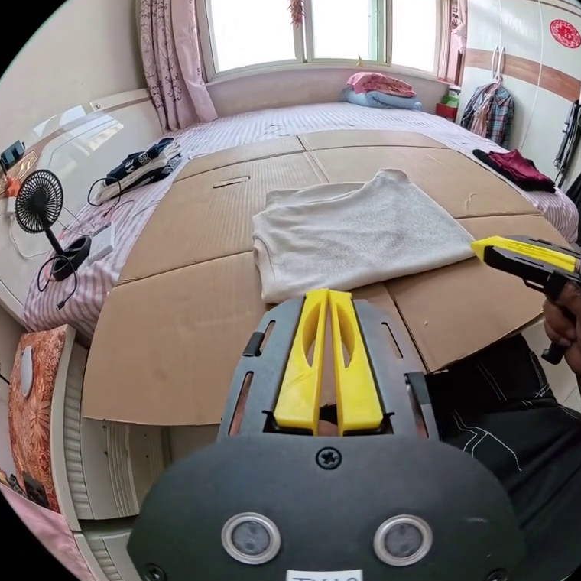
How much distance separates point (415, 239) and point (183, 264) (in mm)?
504

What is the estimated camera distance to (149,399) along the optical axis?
0.286 meters

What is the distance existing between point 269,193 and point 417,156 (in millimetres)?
703

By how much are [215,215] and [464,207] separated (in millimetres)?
720

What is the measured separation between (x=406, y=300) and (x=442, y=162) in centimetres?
80.8

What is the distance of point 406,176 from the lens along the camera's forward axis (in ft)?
1.712

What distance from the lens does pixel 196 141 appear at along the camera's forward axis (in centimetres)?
143.4

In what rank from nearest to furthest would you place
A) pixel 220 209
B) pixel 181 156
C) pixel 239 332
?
pixel 239 332 < pixel 220 209 < pixel 181 156

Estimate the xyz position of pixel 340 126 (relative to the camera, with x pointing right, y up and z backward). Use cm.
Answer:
(30.7, 113.3, -120.6)

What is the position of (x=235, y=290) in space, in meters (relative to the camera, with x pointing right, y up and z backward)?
(-0.101, 0.000, -0.391)

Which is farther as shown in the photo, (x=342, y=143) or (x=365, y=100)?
(x=365, y=100)

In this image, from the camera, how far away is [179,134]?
1.765 metres

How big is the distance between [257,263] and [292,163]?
20.94 inches

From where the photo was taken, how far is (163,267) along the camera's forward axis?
0.472m

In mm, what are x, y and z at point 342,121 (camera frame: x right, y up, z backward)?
(351, 1306, -1325)

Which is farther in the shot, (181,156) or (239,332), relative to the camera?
(181,156)

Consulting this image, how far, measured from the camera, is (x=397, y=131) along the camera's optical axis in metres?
0.997

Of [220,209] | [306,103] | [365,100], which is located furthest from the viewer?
[306,103]

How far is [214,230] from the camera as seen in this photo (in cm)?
52.5

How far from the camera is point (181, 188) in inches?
30.65

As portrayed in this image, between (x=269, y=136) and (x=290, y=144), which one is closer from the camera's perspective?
(x=290, y=144)

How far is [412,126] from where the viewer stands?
1.196m

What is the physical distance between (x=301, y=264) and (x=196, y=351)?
0.234m
